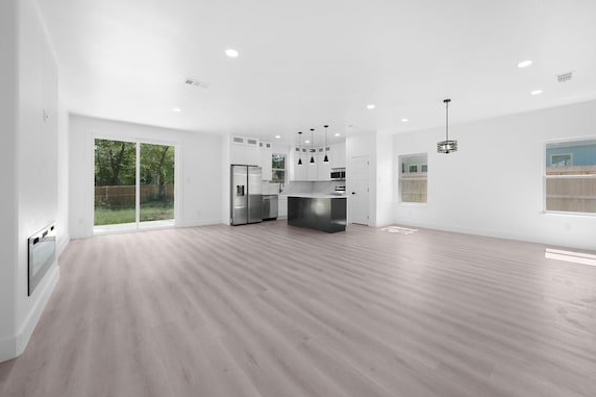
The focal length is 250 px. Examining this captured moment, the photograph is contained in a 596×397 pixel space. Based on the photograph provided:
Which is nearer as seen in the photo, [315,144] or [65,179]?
[65,179]

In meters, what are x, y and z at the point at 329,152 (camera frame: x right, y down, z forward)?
(1.22, -1.73, 9.19)

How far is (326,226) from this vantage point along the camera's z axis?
6.56 metres

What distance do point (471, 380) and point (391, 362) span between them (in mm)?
469

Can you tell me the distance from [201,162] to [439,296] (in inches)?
283

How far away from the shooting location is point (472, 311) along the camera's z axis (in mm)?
2352

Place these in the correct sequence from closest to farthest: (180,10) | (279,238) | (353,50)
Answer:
(180,10) → (353,50) → (279,238)

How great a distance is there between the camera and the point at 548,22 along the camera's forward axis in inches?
87.3

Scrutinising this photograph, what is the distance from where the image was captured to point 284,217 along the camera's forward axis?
31.1 feet

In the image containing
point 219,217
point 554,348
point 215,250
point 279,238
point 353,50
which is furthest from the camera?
point 219,217

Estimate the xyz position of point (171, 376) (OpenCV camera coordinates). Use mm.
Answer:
(-785, 1114, 1651)

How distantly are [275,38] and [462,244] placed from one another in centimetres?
516

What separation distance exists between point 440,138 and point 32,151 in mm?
7753

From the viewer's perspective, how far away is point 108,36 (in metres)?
2.72

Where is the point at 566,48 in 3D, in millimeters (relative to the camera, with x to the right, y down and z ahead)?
(3094, -1729, 2644)

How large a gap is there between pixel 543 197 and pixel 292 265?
5575 millimetres

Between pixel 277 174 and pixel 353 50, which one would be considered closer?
pixel 353 50

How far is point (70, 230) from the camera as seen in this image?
19.8ft

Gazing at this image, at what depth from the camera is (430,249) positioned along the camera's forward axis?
467cm

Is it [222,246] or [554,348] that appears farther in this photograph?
[222,246]

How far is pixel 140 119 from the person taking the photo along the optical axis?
20.4ft

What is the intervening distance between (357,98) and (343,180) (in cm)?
441

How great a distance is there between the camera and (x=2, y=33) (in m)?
1.86
